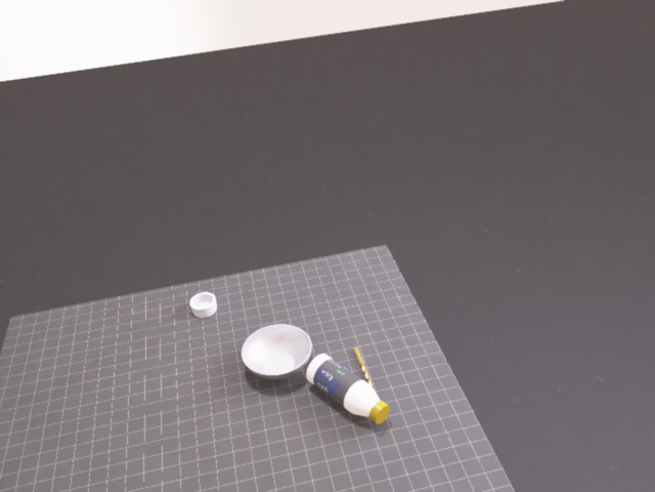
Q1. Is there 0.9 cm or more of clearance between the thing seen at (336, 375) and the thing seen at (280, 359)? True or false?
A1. True.

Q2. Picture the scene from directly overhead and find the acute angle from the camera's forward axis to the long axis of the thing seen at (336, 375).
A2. 42°.

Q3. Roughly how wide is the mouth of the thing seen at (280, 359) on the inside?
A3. 10.8 cm.

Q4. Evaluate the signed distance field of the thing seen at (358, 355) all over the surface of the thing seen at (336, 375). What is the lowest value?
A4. 2.0 cm.

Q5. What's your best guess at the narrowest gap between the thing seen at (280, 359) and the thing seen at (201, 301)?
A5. 12.8 cm.

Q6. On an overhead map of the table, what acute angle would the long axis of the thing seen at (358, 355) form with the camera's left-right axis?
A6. 75°.

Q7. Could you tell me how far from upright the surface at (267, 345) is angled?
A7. 52°.

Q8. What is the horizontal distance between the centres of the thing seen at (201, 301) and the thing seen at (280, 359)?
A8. 20.5 cm.

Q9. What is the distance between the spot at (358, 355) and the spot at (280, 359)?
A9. 12.7 cm.

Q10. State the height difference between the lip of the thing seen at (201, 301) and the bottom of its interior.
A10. 1.7 cm.

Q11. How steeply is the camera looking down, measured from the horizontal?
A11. 36°.

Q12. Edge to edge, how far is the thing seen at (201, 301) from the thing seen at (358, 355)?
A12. 27.0 cm.

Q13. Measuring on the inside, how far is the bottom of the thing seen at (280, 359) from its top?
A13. 3.5 cm.

